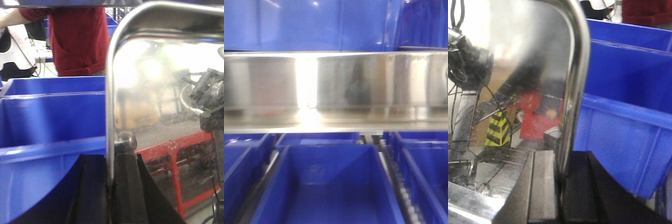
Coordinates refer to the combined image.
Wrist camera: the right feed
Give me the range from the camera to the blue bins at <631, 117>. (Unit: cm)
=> Roughly 32.5 centimetres
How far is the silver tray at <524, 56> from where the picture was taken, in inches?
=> Roughly 5.9 inches
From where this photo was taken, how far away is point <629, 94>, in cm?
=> Roughly 69.9 centimetres
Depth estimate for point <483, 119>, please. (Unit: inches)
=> Roughly 9.8 inches
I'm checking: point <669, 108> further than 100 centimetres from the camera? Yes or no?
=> No
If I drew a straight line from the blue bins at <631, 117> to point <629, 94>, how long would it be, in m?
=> Roughly 0.394 metres
